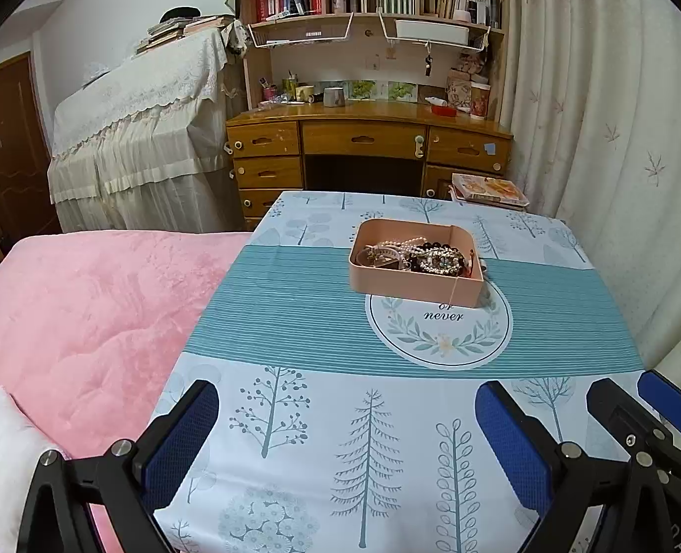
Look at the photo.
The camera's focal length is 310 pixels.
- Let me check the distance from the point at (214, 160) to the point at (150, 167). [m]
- 0.335 m
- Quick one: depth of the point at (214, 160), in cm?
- 125.8 cm
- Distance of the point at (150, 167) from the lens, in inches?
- 47.2 in
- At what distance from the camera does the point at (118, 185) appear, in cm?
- 125.6 cm
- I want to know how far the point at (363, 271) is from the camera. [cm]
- 38.9 cm
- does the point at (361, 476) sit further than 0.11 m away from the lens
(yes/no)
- yes
